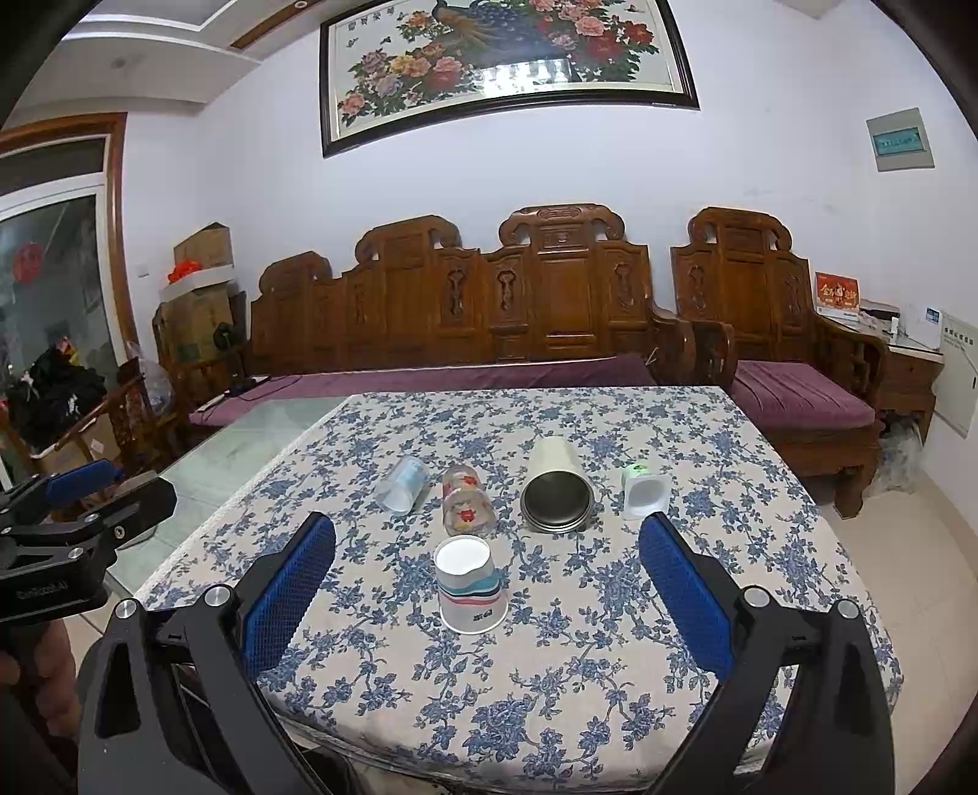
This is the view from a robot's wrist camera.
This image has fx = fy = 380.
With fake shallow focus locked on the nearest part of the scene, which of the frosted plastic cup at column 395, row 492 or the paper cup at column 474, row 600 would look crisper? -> the paper cup
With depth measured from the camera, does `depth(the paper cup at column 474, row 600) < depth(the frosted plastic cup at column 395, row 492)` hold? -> yes
